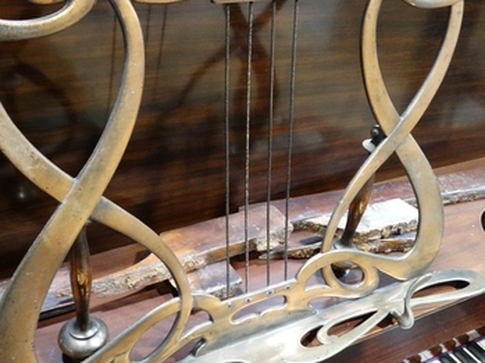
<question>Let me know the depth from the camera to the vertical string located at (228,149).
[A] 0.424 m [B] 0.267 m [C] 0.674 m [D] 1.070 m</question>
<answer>C</answer>
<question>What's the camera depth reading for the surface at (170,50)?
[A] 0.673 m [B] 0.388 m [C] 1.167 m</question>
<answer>A</answer>
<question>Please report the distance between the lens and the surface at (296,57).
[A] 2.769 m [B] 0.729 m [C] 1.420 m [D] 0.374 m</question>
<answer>B</answer>
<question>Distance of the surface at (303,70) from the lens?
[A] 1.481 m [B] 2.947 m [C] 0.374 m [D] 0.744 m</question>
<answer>D</answer>
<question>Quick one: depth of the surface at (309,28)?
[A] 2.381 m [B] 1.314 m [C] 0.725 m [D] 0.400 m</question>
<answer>C</answer>
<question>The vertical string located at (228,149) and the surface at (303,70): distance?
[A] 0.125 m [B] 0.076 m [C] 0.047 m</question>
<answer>A</answer>
